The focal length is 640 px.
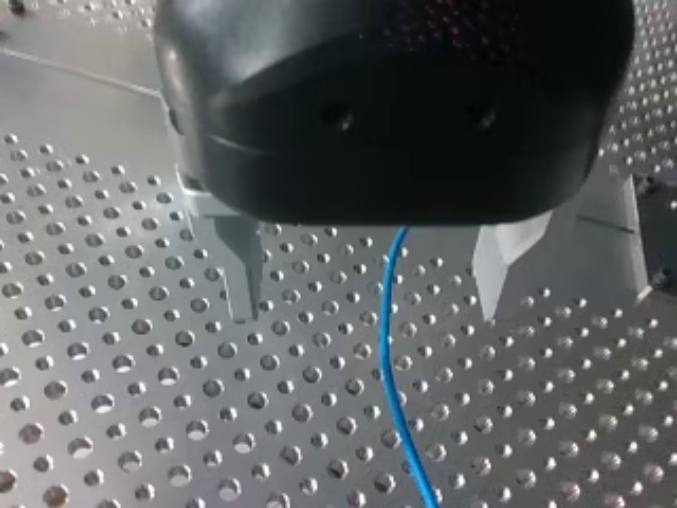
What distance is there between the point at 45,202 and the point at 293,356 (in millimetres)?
150

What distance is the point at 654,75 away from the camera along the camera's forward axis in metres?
0.528

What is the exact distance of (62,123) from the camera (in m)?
0.362

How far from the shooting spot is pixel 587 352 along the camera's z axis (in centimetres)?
32.9

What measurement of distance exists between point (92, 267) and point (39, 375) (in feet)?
0.195

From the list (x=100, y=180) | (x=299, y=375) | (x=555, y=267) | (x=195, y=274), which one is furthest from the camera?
(x=555, y=267)

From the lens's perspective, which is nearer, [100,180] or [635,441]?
[635,441]

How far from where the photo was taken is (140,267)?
1.011 feet

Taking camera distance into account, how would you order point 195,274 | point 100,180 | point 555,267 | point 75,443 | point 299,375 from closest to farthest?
point 75,443
point 299,375
point 195,274
point 100,180
point 555,267

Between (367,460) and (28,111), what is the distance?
0.268m

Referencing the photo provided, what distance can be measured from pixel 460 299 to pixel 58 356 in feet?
0.637

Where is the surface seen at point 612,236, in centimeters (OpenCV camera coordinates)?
(16.4, -1.1, 39.1)

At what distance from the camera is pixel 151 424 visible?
0.266 meters

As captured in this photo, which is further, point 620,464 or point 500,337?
point 500,337

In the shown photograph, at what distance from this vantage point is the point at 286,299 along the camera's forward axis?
320 millimetres

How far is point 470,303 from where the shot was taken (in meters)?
0.338

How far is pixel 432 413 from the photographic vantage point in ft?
0.949

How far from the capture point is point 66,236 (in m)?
0.312

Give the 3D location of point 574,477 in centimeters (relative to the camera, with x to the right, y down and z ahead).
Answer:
(10.3, 9.8, 28.2)

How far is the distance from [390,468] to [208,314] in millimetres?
108

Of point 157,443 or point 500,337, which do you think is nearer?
point 157,443

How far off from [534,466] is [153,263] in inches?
7.83

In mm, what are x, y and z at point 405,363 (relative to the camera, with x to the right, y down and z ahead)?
(32, 52, 306)
